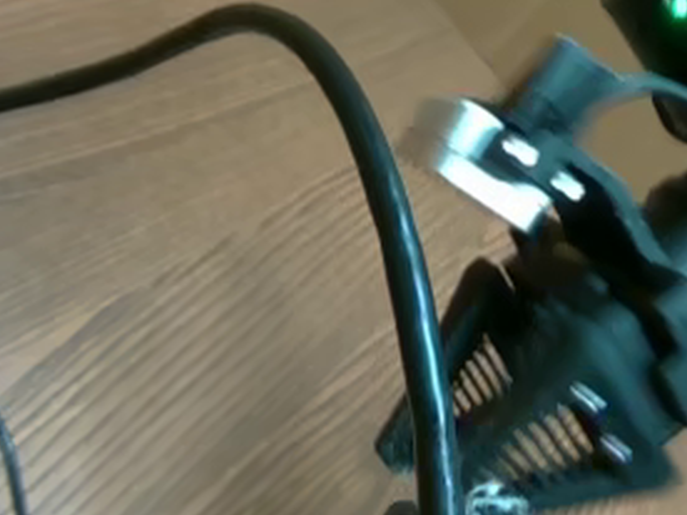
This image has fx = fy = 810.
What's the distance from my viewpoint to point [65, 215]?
~20.4 inches

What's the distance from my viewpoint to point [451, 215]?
~29.4 inches

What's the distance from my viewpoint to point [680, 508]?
~27.8 inches

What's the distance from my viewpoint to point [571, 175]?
~9.2 inches

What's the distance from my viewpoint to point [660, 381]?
~9.0 inches

